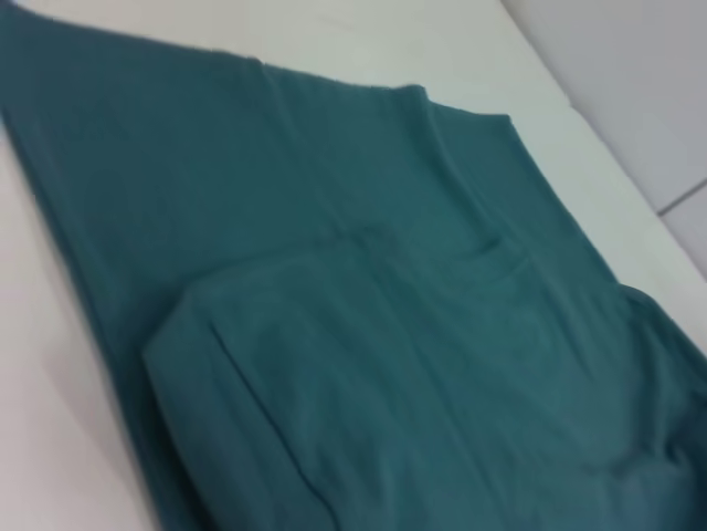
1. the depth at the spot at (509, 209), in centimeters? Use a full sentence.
From the lens, the spot at (509, 209) is about 60.3 cm away.
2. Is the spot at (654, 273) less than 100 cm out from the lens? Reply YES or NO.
YES.
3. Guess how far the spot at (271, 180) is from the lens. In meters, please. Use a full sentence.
The camera sees the spot at (271, 180) at a depth of 0.404 m.
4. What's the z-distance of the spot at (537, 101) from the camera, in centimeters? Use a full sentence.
Relative to the camera, the spot at (537, 101) sits at a depth of 87.3 cm.
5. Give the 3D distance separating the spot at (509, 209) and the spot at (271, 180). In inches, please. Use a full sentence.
The distance from the spot at (509, 209) to the spot at (271, 180) is 10.8 in.
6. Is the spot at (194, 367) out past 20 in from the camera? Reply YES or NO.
NO.
